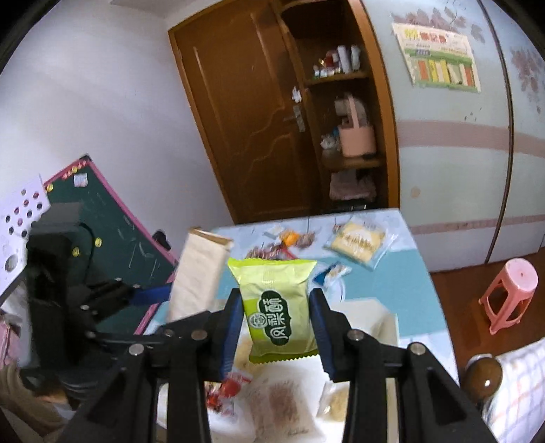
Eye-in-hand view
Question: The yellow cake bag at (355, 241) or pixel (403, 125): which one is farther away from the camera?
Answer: pixel (403, 125)

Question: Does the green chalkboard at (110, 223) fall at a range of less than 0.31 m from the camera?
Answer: nope

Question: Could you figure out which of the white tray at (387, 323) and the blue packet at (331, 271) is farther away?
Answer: blue packet

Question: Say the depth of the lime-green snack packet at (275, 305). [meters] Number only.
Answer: 0.107

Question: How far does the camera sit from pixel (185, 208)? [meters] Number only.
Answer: 1.432

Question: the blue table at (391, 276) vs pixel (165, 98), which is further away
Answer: pixel (165, 98)

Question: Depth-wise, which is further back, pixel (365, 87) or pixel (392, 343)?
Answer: pixel (365, 87)

